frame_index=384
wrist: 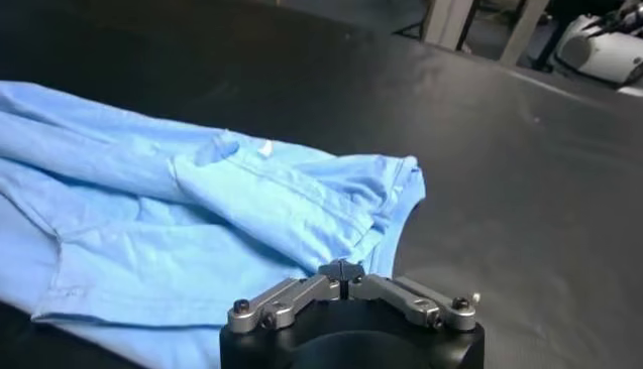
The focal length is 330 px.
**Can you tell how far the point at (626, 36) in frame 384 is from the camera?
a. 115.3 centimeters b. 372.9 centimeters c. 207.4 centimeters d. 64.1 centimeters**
c

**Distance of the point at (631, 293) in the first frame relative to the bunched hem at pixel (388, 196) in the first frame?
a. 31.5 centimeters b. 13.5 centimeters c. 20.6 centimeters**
c

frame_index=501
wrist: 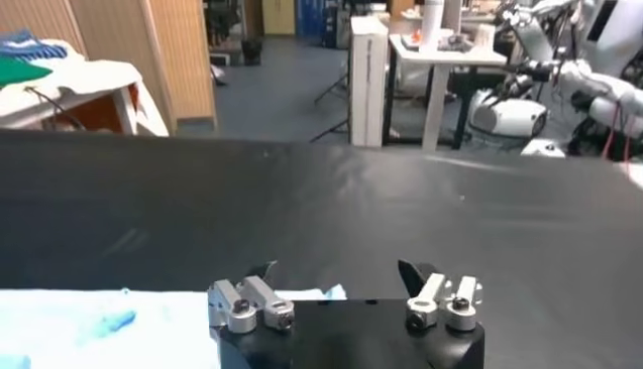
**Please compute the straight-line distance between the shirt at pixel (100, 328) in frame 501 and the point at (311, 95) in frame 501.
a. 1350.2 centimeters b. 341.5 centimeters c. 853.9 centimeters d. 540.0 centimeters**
b

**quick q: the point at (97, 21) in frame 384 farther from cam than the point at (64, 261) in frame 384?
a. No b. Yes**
b

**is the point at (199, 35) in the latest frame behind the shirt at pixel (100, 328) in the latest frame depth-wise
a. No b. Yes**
b

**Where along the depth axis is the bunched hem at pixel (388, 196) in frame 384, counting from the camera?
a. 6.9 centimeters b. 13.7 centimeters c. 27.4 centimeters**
c

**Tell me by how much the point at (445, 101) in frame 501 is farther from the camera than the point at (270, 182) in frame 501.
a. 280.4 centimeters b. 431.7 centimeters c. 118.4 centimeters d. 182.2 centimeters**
a

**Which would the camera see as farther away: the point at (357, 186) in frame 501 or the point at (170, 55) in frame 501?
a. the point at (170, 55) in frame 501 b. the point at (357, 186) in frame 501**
a

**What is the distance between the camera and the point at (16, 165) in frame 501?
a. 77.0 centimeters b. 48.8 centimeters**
b

